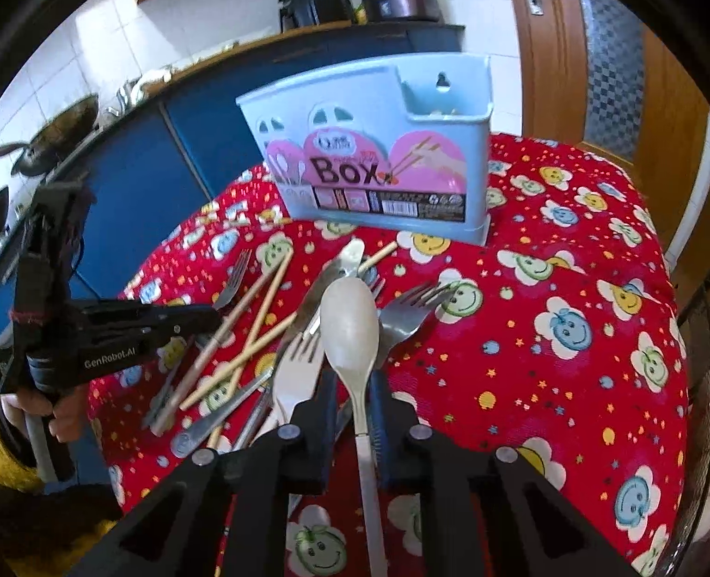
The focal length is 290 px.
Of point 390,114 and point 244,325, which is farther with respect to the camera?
point 244,325

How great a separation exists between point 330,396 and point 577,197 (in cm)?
29.9

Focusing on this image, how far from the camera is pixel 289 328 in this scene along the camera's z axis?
171mm

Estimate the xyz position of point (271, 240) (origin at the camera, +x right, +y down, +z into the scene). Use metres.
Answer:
(-0.073, -0.043, 0.241)

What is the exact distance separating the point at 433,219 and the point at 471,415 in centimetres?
13.5

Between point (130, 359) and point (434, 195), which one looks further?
point (434, 195)

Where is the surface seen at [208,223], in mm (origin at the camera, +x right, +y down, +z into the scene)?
(-188, -86, 325)

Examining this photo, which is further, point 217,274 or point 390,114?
point 217,274

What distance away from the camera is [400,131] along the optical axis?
0.152m

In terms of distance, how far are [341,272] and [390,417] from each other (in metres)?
0.123

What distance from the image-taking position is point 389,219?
8.40 inches

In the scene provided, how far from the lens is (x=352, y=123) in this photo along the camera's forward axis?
160 mm

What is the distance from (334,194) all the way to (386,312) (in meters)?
0.114

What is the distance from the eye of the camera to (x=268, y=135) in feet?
0.655

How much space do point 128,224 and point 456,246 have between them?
2.198 ft

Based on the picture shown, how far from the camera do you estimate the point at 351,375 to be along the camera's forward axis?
12.0 cm

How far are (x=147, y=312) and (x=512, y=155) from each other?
40.6 centimetres

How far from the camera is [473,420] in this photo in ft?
0.386

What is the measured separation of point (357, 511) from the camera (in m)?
0.101

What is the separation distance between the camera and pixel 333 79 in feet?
0.455

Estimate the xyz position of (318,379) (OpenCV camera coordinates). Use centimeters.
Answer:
(-1.9, 4.8, 14.3)

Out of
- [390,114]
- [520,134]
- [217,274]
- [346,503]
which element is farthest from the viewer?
[520,134]

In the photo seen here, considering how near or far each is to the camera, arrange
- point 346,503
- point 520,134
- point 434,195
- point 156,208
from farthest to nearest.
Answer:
point 520,134 → point 156,208 → point 434,195 → point 346,503
